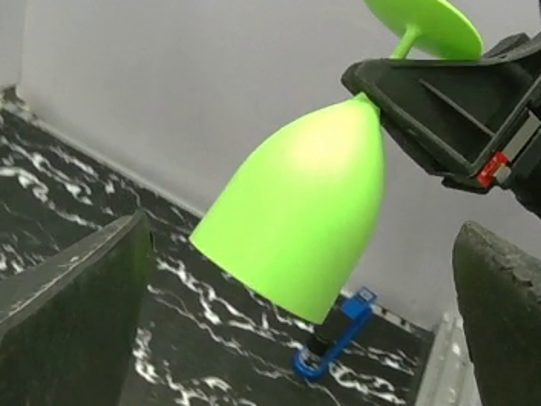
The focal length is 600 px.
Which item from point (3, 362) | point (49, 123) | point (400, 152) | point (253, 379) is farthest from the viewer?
point (49, 123)

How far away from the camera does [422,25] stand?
0.981 feet

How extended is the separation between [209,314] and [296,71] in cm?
31.0

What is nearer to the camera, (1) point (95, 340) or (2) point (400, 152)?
(1) point (95, 340)

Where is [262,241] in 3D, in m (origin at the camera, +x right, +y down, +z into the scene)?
(-0.003, 0.017, 0.279)

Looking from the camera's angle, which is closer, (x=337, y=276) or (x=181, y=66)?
(x=337, y=276)

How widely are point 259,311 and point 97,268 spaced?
642 mm

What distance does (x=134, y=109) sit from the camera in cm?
87.6

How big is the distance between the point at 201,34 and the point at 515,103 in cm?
52.8

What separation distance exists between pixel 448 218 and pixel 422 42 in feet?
1.54

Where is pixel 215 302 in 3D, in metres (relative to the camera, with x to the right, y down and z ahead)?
(-0.065, 0.119, 0.741)

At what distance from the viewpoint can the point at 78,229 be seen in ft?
2.54

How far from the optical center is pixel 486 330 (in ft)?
0.40

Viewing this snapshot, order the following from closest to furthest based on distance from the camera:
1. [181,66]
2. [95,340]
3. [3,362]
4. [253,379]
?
[3,362] < [95,340] < [253,379] < [181,66]

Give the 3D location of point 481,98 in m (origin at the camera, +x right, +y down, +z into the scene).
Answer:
(0.114, -0.056, 0.313)

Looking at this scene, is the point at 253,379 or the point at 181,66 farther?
the point at 181,66

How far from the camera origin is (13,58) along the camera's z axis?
93.2 centimetres

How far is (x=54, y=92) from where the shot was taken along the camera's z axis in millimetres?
945

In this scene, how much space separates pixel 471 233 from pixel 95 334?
0.08m

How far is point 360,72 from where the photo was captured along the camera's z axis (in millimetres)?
305

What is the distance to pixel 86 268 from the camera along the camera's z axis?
0.370 feet

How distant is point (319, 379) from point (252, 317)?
4.25 inches

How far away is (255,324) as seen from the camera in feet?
2.41
